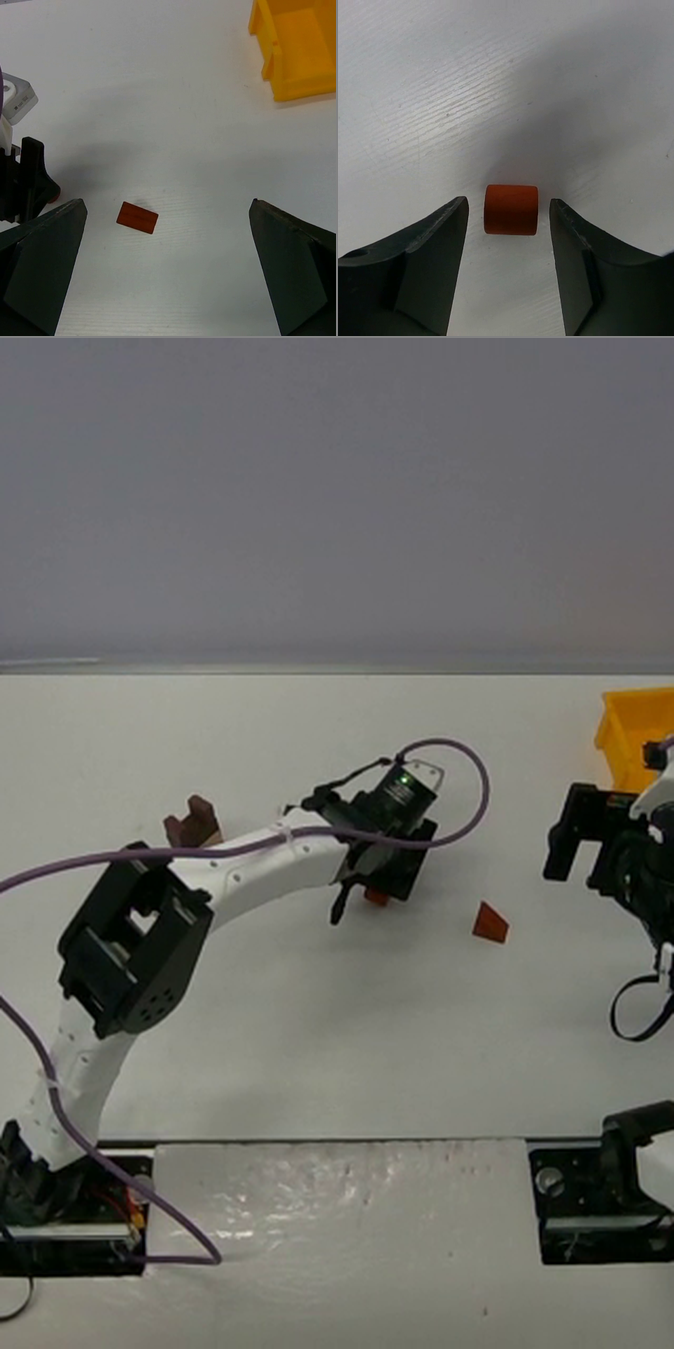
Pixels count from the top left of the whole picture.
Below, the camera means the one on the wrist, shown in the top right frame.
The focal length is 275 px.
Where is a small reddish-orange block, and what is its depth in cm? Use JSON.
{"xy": [511, 208], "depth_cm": 14.8}
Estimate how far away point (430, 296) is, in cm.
9.0
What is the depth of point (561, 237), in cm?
11.1
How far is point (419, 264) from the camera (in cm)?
8.1
